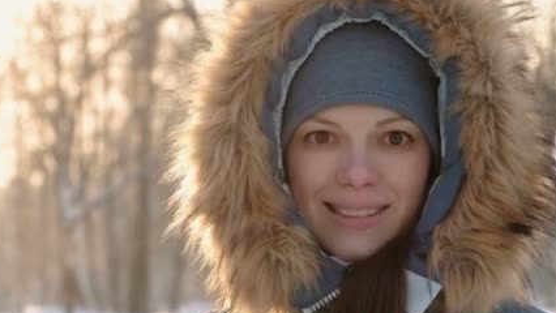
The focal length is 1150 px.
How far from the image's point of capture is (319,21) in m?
2.36

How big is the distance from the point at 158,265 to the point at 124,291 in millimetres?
14225

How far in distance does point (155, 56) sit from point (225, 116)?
78.3 ft

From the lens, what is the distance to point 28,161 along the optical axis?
3468 cm

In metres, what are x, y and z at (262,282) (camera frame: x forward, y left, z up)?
(2.28, 0.03, -0.25)

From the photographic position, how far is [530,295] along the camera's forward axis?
93.4 inches

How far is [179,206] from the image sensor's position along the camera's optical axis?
252cm

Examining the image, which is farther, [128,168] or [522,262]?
[128,168]

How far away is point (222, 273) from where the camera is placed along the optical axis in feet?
7.81

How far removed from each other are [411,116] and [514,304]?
0.43 m

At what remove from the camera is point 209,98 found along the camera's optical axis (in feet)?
7.98

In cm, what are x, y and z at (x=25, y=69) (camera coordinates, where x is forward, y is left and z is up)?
(2563, 563, 194)

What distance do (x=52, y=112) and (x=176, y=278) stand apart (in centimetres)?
894

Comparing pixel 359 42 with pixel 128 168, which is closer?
pixel 359 42

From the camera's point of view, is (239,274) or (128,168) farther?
(128,168)

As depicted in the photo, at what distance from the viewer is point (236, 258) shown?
2315mm

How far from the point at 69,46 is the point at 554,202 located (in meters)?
22.9

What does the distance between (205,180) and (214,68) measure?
258 mm

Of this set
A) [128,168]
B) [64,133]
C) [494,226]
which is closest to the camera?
[494,226]

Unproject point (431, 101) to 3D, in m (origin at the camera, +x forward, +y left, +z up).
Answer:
(2.33, -0.31, 0.11)

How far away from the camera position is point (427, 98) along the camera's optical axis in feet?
7.60

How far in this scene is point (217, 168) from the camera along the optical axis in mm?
2345

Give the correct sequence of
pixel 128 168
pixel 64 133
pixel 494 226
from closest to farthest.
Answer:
pixel 494 226 < pixel 64 133 < pixel 128 168
